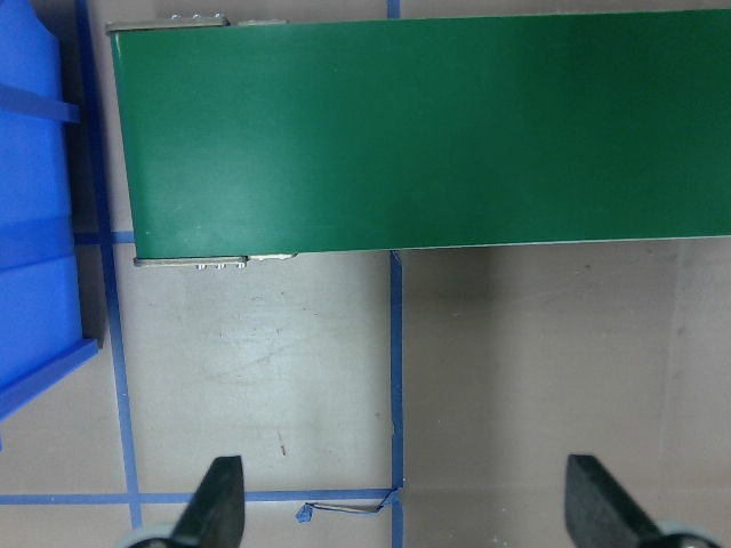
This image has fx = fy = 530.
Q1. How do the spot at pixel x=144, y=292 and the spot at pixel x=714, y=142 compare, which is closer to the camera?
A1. The spot at pixel x=714, y=142

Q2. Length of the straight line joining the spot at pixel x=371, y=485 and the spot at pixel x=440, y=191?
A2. 28.0 cm

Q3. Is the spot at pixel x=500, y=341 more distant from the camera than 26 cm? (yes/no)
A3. Yes

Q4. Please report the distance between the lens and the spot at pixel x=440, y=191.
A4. 36.5 cm

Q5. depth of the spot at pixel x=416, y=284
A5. 44.8 cm

